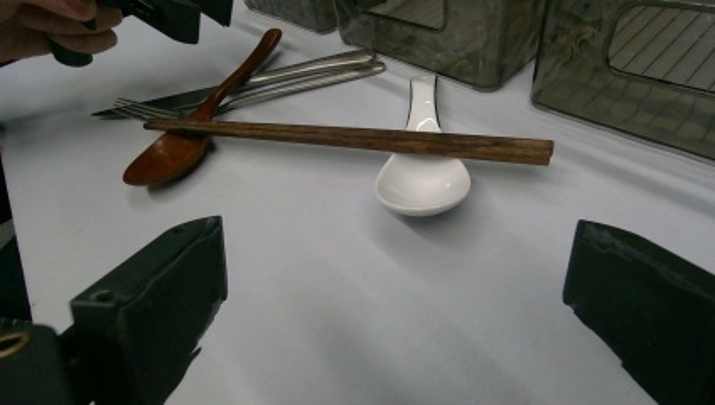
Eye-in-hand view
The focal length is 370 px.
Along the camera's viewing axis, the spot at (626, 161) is 17cm out.
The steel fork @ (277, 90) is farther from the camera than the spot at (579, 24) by 10cm.
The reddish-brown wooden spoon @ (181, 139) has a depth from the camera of 24cm.
